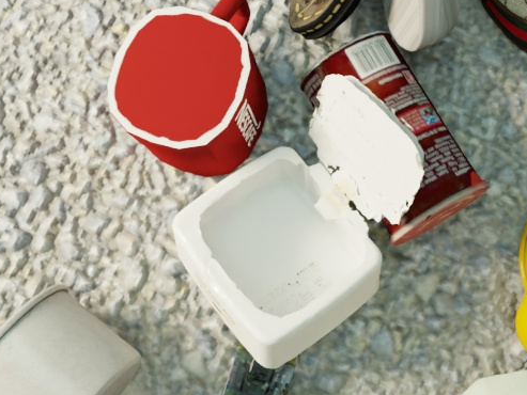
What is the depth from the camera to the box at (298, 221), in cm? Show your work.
Opposite edges: (214, 310), (411, 132)
Physical size across the line of sight ~ 15.7 cm
Size in the image = sqrt((411 - 214)**2 + (310 - 132)**2) = 266 px
Focal length ~ 980 px
Distance = focal length * physical size / size in the image = 980 * 15.7 / 266 = 57.8 cm
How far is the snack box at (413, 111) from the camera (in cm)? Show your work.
Opposite edges: (339, 48), (444, 220)
Physical size across the line of sight ~ 12.9 cm
Size in the image = sqrt((444 - 339)**2 + (220 - 48)**2) = 202 px
Distance = focal length * physical size / size in the image = 980 * 12.9 / 202 = 62.6 cm
